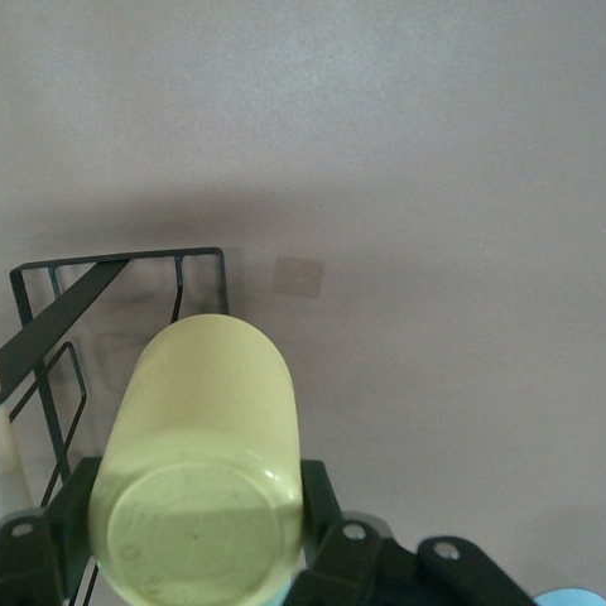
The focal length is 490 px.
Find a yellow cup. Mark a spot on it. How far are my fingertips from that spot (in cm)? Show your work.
Where the fingertips would meet: at (205, 482), depth ≈ 16.4 cm
Yellow cup: at (197, 499), depth ≈ 12.0 cm
Forward = object depth - fingertip depth = 12.0 - 16.4 = -4.4 cm
Right of the fingertips ≈ 0.1 cm
Down from the fingertips ≈ -1.2 cm
Distance = sqrt(forward^2 + right^2 + down^2) = sqrt((-4.4)^2 + 0.1^2 + (-1.2)^2) = 4.6 cm
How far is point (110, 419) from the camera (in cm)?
34.2
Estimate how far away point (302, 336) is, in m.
0.317
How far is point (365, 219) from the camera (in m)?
0.291
